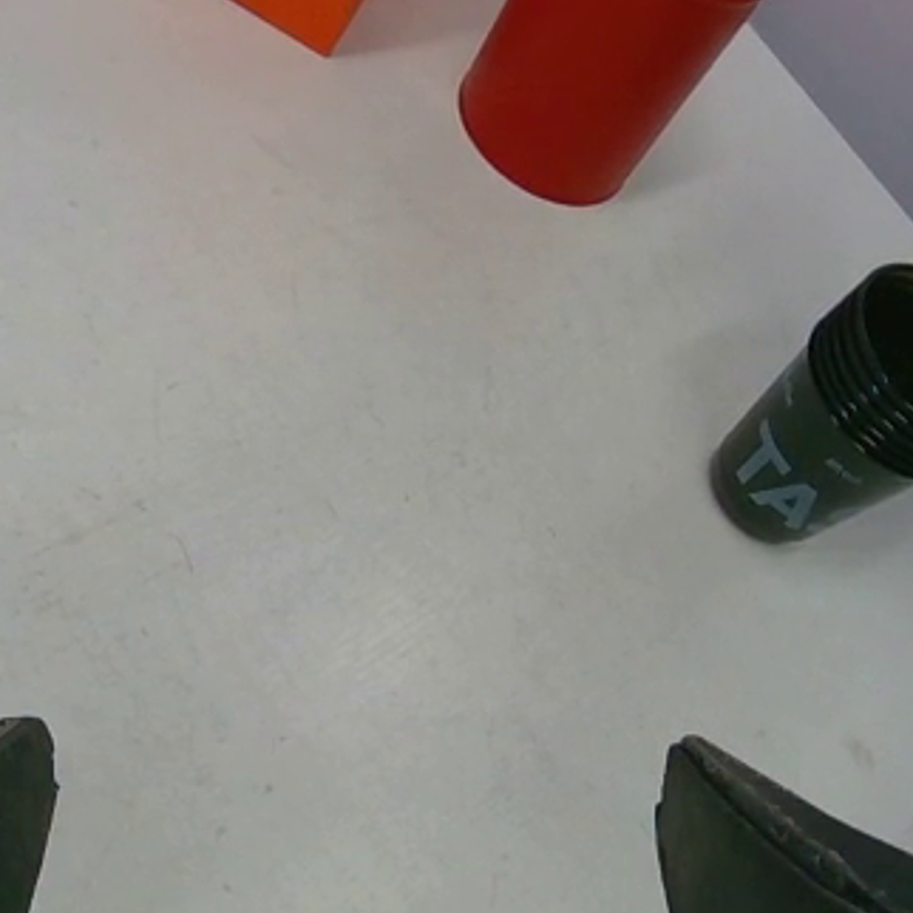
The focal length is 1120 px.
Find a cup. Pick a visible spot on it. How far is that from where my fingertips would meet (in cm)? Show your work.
Where the fingertips would meet: pixel (350, 753), depth ≈ 14.9 cm
Cup: pixel (894, 392), depth ≈ 45.6 cm
Forward = object depth − fingertip depth = 45.6 − 14.9 = 30.7 cm
Right of the fingertips ≈ 21.3 cm
Down from the fingertips ≈ -11.3 cm
Distance = √(forward² + right² + down²) = √(30.7² + 21.3² + (-11.3)²) = 39.0 cm
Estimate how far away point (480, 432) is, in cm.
51.4
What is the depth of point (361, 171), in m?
0.551
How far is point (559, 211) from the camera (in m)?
0.594
